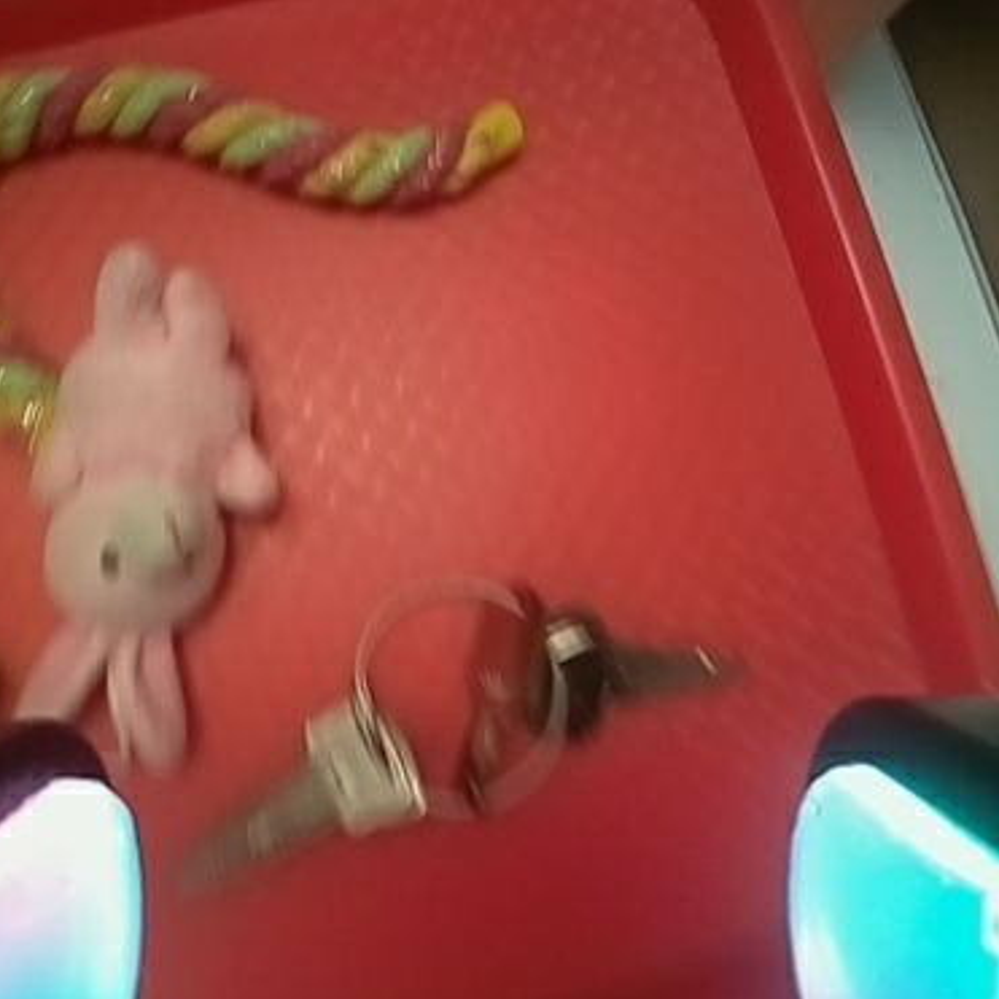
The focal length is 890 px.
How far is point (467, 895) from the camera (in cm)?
24.5
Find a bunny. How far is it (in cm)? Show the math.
Pixel: (138, 494)
Opposite edges: (34, 466), (223, 536)
Apparent span = √((223 - 34)² + (536 - 466)²) = 202 px
Physical span ≈ 5.5 cm
Depth = focal length × physical span / apparent span = 890 × 5.5 / 202 = 24.2 cm
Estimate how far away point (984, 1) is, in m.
0.270
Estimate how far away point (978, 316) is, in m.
0.305
